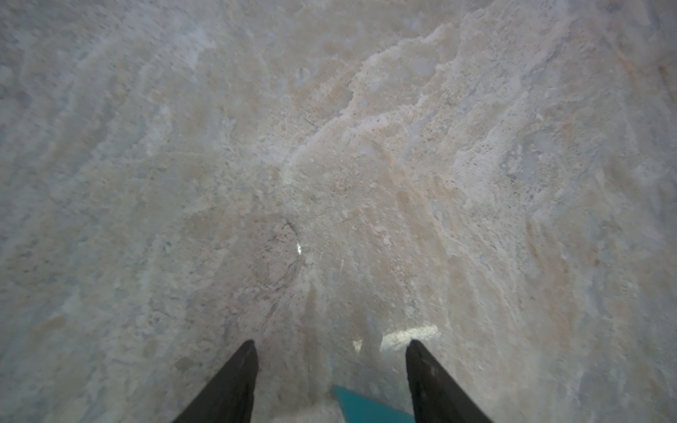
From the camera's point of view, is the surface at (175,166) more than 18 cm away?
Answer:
No
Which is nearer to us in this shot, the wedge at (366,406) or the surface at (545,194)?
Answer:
The wedge at (366,406)
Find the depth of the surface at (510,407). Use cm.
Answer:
12.3 cm
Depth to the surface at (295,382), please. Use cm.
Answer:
10.1 cm
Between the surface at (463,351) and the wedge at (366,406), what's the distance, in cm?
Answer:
5.5 cm
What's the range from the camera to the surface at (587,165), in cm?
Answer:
15.6 cm
